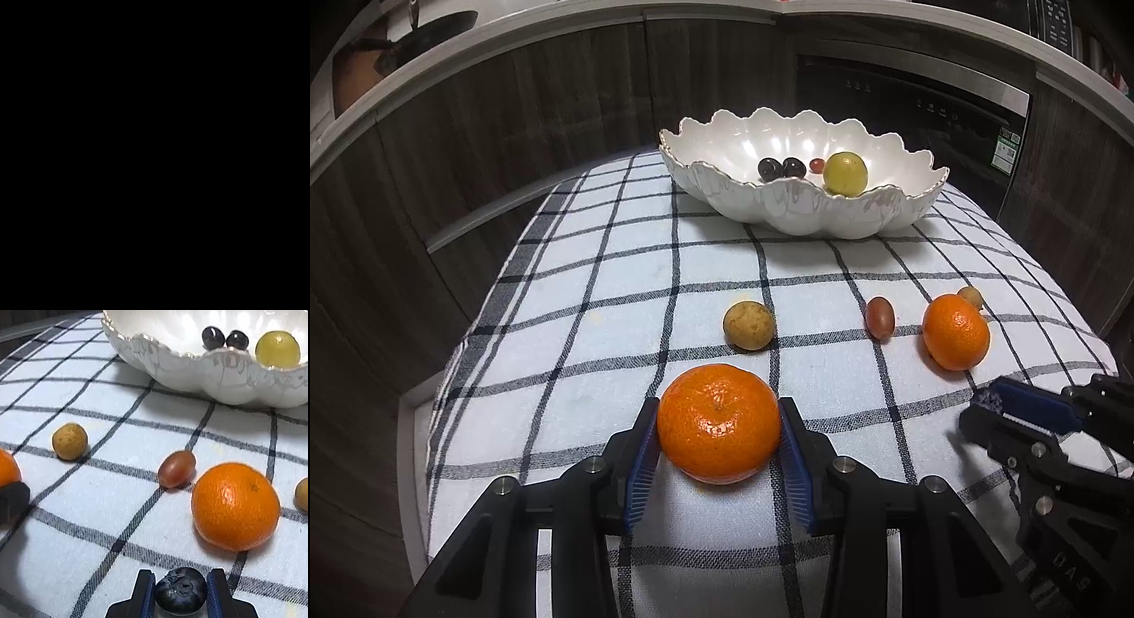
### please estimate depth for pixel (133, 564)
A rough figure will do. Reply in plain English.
Along the camera's viewing axis, pixel (133, 564) is 15 cm out.

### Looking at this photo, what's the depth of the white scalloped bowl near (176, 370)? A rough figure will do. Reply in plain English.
From where the picture was taken, the white scalloped bowl near (176, 370) is about 21 cm away.

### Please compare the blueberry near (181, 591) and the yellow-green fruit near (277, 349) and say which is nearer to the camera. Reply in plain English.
Of the two, the blueberry near (181, 591) and the yellow-green fruit near (277, 349), the one nearest the camera is the blueberry.

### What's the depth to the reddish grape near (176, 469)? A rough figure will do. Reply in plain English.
The z-distance from the camera to the reddish grape near (176, 469) is 18 cm.

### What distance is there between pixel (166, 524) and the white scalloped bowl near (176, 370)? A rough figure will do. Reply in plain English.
Measured point to point, pixel (166, 524) and the white scalloped bowl near (176, 370) are 11 cm apart.

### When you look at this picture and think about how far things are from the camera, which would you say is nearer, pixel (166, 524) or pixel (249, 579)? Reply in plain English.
Checking pixel (166, 524) against pixel (249, 579), the one with less depth is pixel (249, 579).

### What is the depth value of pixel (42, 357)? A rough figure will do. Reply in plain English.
Seen from the camera, pixel (42, 357) lies at a depth of 35 cm.

